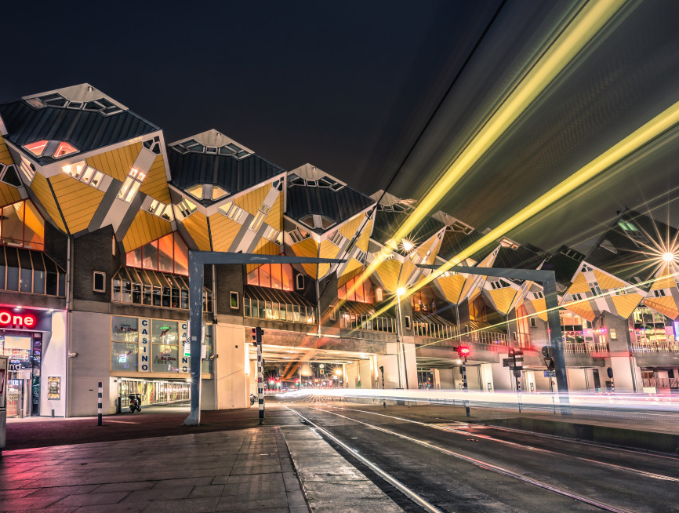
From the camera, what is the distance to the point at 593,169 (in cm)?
1700

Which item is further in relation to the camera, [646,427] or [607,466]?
[646,427]

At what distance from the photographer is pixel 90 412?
33.2 metres

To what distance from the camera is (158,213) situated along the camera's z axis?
131 ft

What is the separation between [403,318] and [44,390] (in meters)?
37.6

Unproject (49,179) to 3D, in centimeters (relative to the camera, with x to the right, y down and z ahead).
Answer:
(-1774, -469, 3155)

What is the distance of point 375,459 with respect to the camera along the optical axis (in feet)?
34.0

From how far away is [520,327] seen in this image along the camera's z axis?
243 ft

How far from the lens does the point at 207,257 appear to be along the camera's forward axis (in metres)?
21.5

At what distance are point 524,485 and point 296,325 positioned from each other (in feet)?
136

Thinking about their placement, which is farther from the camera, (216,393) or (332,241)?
(332,241)

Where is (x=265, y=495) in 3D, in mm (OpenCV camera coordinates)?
(-993, 3217, 6690)

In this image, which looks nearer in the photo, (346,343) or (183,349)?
(183,349)

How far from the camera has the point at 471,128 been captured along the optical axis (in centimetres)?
1769

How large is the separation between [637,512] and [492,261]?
64.6 meters

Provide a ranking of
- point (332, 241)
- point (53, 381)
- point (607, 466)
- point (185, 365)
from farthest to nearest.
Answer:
point (332, 241)
point (185, 365)
point (53, 381)
point (607, 466)

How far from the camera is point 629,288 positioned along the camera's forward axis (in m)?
63.2

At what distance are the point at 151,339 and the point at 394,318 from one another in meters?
30.8

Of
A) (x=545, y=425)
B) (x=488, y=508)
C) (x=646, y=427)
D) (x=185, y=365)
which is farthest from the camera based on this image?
(x=185, y=365)

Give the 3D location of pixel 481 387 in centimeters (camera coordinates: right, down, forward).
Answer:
(2024, 1868, 7050)

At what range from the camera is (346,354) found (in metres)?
60.2

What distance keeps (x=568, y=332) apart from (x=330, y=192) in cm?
4159

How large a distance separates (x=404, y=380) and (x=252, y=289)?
19605mm
